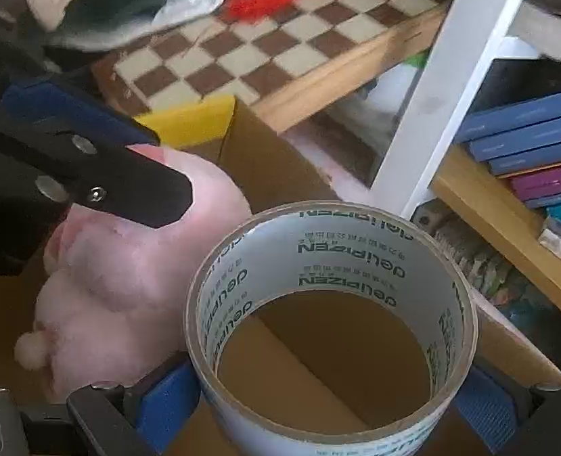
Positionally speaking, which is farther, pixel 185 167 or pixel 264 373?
pixel 264 373

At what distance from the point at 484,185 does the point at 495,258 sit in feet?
0.236

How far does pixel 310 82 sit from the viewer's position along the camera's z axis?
36.3 cm

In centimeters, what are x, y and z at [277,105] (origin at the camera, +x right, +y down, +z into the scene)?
(-0.3, -8.8, 35.9)

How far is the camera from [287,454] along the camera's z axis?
10.5cm

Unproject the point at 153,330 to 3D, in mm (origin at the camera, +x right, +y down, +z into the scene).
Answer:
(-40, 32, 154)

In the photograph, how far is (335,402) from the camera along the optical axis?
0.852 ft

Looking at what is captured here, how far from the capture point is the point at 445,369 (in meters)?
0.126

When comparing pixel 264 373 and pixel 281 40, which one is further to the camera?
pixel 281 40

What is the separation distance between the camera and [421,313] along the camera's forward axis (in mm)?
145

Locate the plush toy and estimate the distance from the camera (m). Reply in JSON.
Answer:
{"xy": [118, 291], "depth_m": 0.147}

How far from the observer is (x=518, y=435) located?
7.1 centimetres

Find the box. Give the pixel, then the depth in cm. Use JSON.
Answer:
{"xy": [268, 148], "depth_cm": 24.7}

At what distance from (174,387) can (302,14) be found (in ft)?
1.186

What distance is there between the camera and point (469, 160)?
0.438 metres

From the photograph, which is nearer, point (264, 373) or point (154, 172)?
point (154, 172)

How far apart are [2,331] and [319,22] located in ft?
1.058

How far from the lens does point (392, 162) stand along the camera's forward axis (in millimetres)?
409
